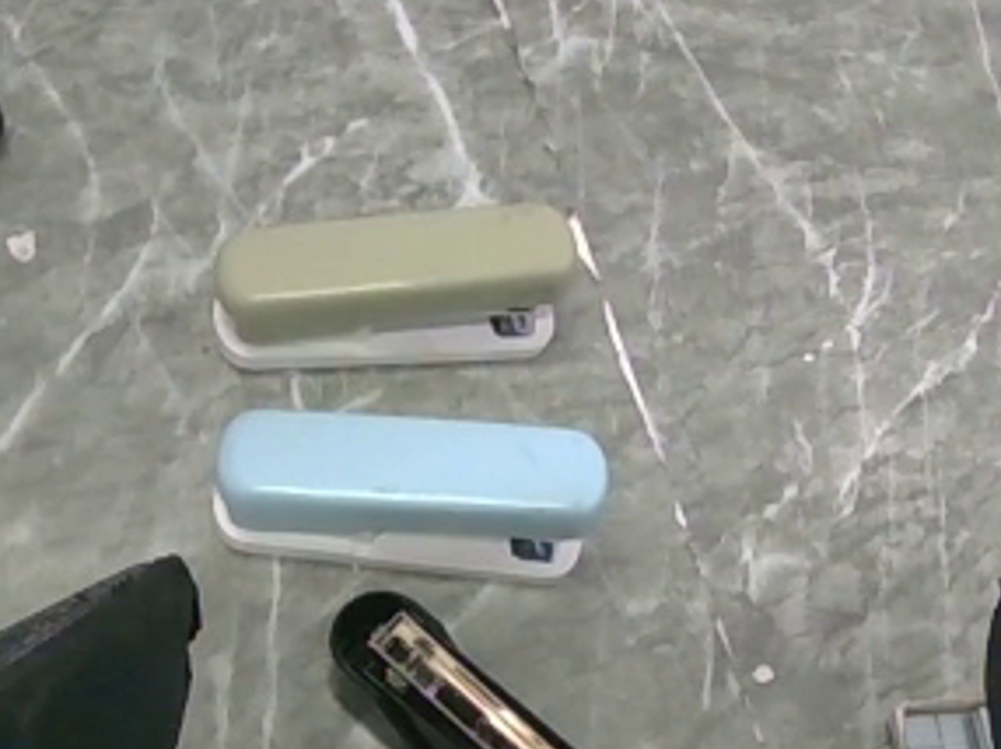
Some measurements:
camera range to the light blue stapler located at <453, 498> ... 14.4 inches.
